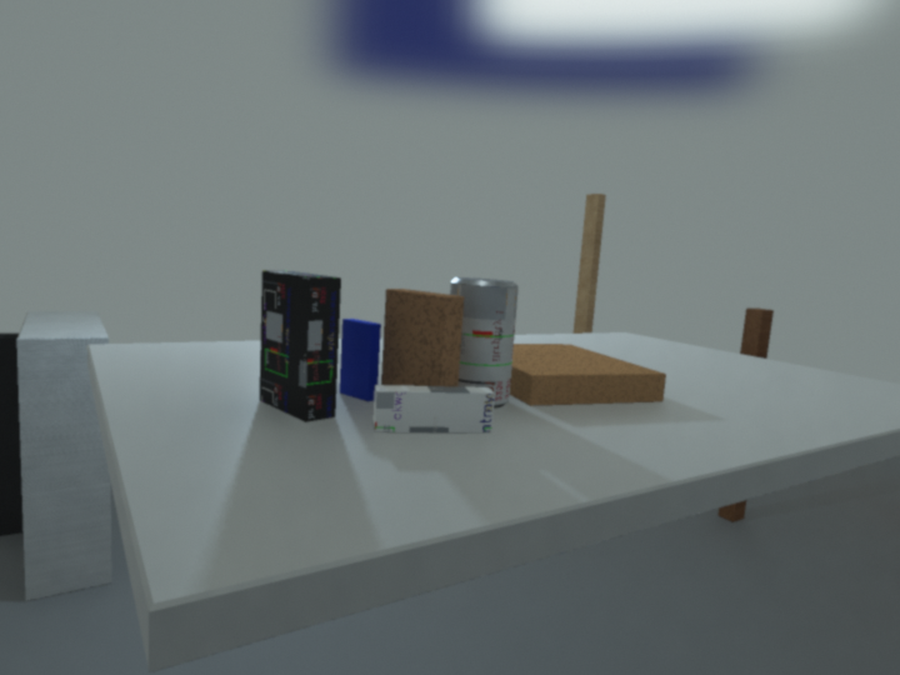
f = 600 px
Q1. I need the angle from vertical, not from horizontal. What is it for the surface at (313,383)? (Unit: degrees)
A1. 0°

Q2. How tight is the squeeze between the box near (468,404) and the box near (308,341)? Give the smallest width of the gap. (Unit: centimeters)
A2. 3.8 centimeters

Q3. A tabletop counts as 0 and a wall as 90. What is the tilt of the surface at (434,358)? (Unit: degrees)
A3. 90°

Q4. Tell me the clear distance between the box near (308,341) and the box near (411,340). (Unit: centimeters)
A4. 6.9 centimeters

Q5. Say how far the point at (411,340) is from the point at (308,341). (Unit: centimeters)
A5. 10.3 centimeters

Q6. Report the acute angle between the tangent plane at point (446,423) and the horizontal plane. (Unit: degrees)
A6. 90°

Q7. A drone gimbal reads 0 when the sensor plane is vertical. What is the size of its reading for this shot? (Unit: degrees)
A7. 8°

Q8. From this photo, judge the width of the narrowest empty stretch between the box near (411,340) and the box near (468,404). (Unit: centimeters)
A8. 2.7 centimeters

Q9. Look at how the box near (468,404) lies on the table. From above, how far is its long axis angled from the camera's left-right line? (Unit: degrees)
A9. 12°

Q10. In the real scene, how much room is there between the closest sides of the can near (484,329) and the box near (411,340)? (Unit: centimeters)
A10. 1.8 centimeters

